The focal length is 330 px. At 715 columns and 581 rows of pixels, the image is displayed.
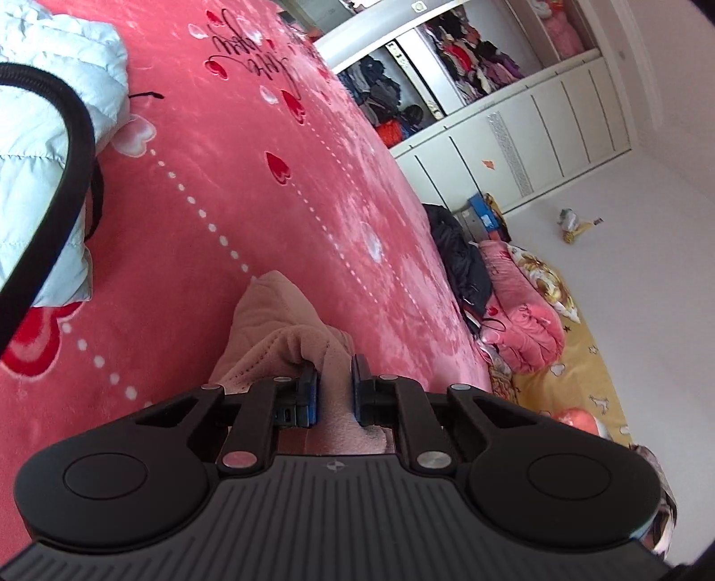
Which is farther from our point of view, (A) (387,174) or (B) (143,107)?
(A) (387,174)

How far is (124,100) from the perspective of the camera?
6.86 inches

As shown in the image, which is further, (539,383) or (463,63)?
(463,63)

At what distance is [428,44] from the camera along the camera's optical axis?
178.0 cm

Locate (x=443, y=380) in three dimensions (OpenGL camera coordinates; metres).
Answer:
(0.229, -0.212, -0.684)

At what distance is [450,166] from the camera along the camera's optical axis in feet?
7.396

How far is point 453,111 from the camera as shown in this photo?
6.717ft

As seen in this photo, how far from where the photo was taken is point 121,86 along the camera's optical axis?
168mm

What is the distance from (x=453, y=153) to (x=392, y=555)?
2501 mm

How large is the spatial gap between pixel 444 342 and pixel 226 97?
0.711 metres

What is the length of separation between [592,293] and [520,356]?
2.341ft

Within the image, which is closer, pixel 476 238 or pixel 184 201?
pixel 184 201

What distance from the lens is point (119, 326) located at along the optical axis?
0.601ft

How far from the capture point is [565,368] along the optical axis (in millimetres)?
1234

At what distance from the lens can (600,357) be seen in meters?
1.188

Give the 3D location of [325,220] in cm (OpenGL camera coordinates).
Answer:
(-1.9, 9.5, -50.0)

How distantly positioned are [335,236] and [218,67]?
32.3 cm
